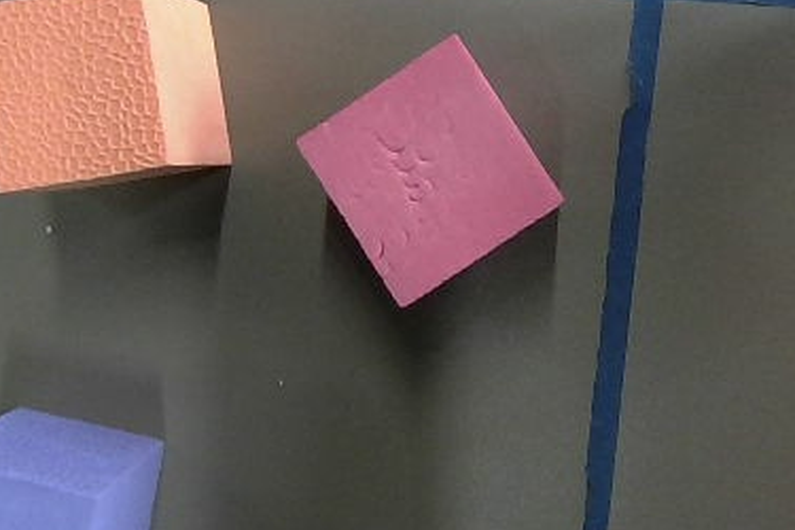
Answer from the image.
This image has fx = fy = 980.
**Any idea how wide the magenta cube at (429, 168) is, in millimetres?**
59 millimeters

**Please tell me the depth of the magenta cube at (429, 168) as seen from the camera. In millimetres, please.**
297 millimeters

